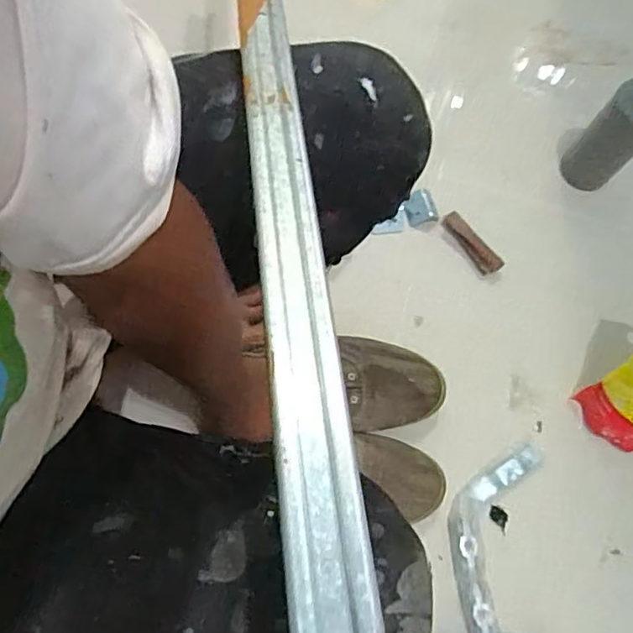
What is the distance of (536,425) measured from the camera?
76.3 centimetres

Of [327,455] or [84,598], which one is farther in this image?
[84,598]

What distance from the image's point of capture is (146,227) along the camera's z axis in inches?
10.54

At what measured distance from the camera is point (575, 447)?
0.797 meters

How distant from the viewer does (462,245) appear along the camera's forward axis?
82.0cm

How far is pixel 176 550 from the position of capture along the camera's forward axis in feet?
0.983

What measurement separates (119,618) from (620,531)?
709 mm

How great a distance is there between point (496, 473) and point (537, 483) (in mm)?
125

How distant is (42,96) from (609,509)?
82.9cm

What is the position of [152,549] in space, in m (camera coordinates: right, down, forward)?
(-0.084, 0.119, 0.302)

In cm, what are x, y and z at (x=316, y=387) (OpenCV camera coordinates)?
(0.0, 2.9, 23.8)

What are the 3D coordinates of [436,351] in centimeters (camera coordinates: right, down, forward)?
(16.1, 4.7, 79.1)

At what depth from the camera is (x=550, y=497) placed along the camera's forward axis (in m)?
0.800

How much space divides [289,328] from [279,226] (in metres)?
0.058

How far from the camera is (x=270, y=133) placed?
0.320m

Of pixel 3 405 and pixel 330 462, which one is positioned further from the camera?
pixel 3 405

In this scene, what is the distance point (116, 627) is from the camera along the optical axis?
288mm

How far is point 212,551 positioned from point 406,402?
1.493 feet

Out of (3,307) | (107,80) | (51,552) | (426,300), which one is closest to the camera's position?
(107,80)

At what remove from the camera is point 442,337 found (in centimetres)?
78.4

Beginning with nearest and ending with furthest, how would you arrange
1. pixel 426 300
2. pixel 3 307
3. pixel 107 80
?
pixel 107 80 → pixel 3 307 → pixel 426 300

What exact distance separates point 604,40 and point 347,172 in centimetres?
82.4

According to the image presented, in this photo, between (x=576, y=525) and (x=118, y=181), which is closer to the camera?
(x=118, y=181)
